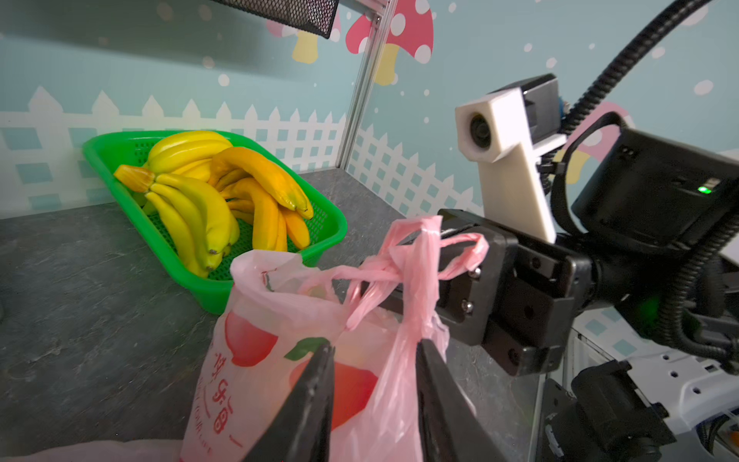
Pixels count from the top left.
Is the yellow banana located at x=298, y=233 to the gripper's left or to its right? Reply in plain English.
To grasp the yellow banana located at x=298, y=233, the jaws have to slide left.
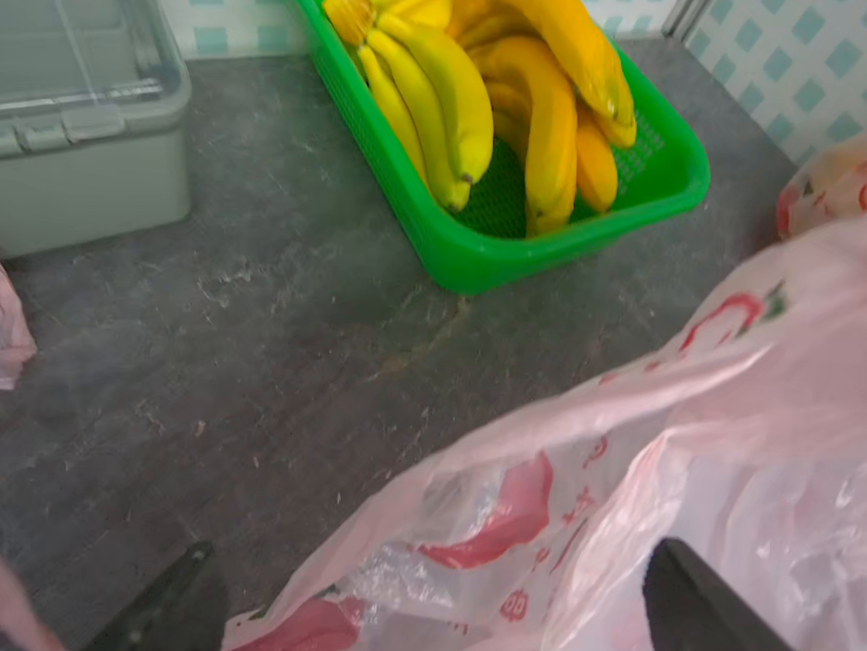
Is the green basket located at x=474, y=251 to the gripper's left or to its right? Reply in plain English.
To grasp the green basket, the jaws have to slide right.
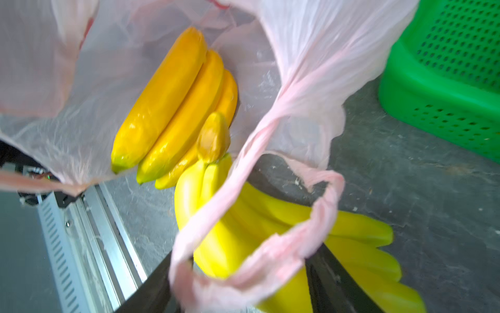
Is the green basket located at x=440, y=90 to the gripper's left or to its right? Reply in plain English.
To grasp the green basket, the jaws have to slide right.
